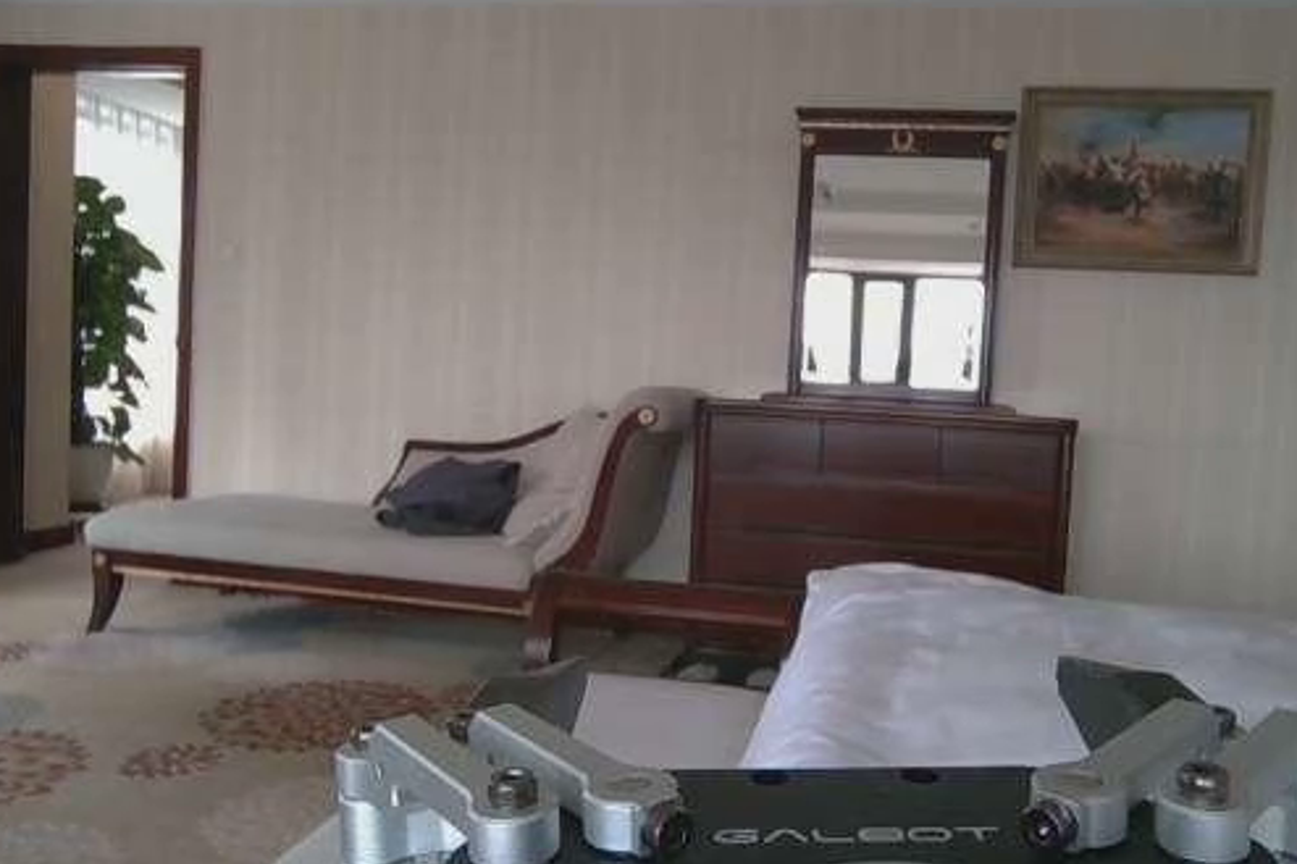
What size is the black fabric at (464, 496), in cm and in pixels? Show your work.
Actual span ≈ 44.8 cm
Edge pixels: (382, 496), (515, 496)
Span in the image = 515 − 382 = 133 px
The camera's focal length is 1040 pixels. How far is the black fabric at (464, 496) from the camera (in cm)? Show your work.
Depth = focal length × actual span ÷ span in the image = 1040 × 44.8 ÷ 133 = 350.3 cm
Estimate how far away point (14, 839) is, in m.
1.926
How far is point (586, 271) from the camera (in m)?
3.797
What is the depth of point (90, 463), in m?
5.007
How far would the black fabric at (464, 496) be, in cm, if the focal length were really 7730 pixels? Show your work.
Depth = focal length × actual span ÷ span in the image = 7730 × 44.8 ÷ 133 = 2603.8 cm
